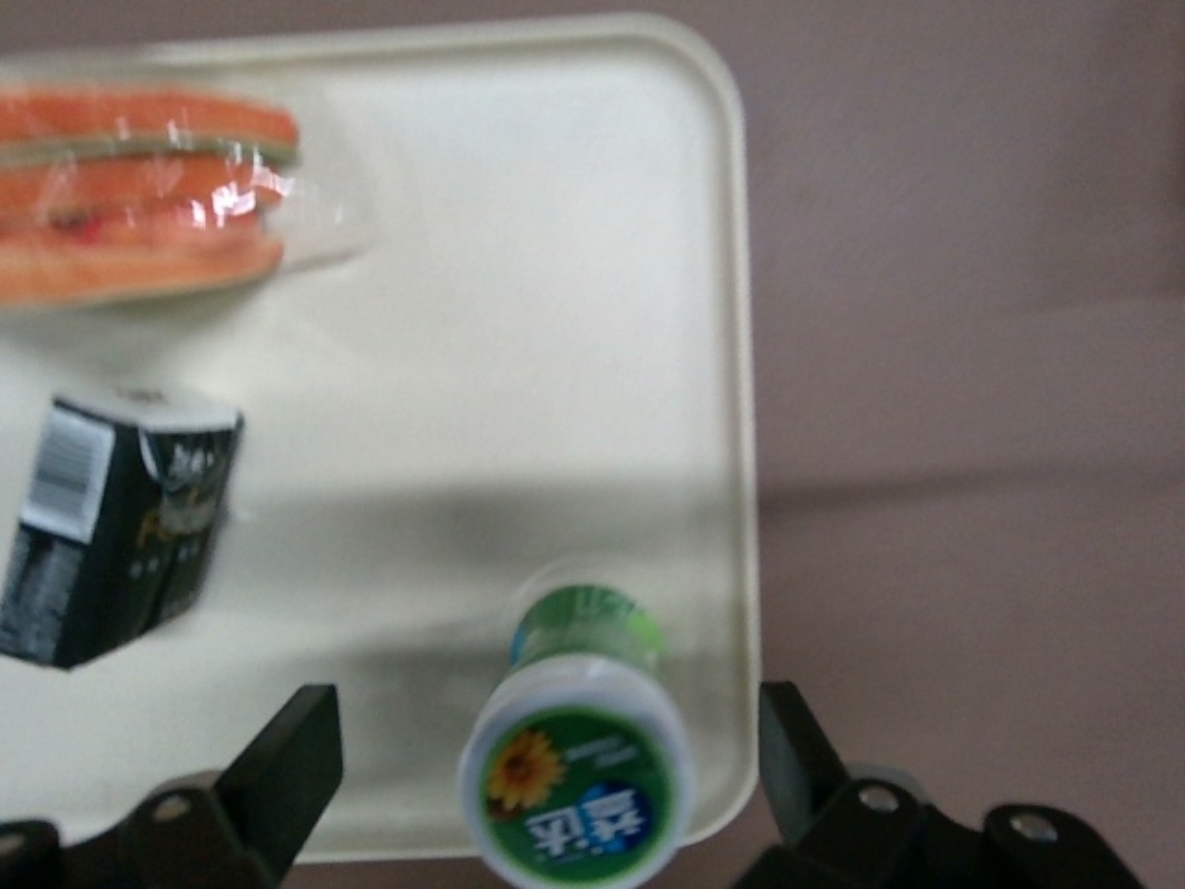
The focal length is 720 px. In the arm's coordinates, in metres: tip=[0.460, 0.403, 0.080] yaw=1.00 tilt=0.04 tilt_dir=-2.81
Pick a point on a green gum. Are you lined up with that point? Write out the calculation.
Green gum: pixel (574, 784)
Where the gripper would land: (560, 671)
Offset right in the image ≈ 0.004 m
Offset up in the image ≈ -0.025 m
Image right, in the arm's axes = (cos(yaw), sin(yaw)) = (cos(1.00), sin(1.00)) = (0.540, 0.841)
Image up, in the arm's axes = (-sin(yaw), cos(yaw)) = (-0.841, 0.540)
Move = offset right × image right + offset up × image up = 0.004 × (0.540, 0.841) + (-0.025) × (-0.841, 0.540) = (0.023, -0.010) m
New position = tip + move = (0.460, 0.403) + (0.023, -0.010) = (0.483, 0.393) m
Distance to move = √(0.023² + (-0.010)²) = 0.025 m
Lined up (within 0.02 m)? 0.025 ≥ 0.02, so no
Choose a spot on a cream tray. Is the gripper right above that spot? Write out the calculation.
Cream tray: pixel (554, 280)
Where the gripper would land: (560, 671)
Offset right in the image ≈ -0.007 m
Offset up in the image ≈ 0.098 m
Image right, in the arm's axes = (cos(yaw), sin(yaw)) = (cos(1.00), sin(1.00)) = (0.540, 0.841)
Image up, in the arm's axes = (-sin(yaw), cos(yaw)) = (-0.841, 0.540)
Move = offset right × image right + offset up × image up = -0.007 × (0.540, 0.841) + 0.098 × (-0.841, 0.540) = (-0.086, 0.047) m
New position = tip + move = (0.460, 0.403) + (-0.086, 0.047) = (0.374, 0.450) m
Distance to move = √((-0.086)² + 0.047²) = 0.098 m
Lined up (within 0.02 m)? 0.098 ≥ 0.02, so no
